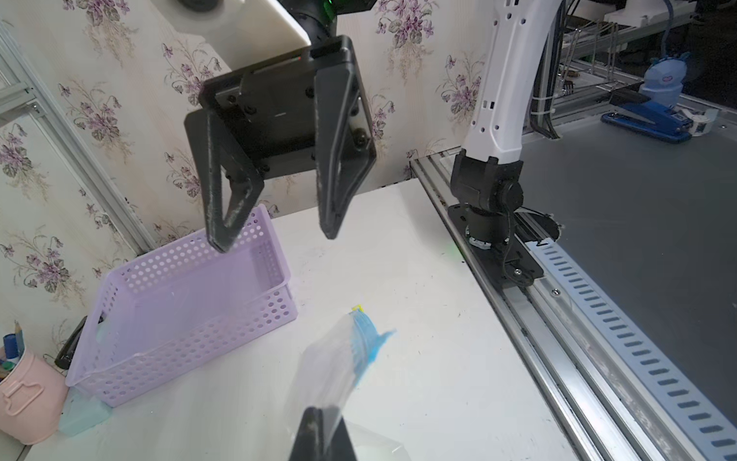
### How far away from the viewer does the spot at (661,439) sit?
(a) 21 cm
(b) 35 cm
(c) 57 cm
b

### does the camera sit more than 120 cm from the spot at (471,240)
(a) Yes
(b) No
b

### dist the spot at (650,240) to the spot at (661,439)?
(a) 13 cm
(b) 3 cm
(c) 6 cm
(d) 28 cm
d

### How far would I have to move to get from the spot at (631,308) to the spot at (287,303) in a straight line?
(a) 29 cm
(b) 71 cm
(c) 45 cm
c

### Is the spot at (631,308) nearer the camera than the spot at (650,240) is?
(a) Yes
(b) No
a

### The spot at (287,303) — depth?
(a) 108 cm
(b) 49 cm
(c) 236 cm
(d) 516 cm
b

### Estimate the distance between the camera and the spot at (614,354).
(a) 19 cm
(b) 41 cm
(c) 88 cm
b

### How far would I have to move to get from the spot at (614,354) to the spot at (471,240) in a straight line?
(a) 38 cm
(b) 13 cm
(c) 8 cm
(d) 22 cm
d

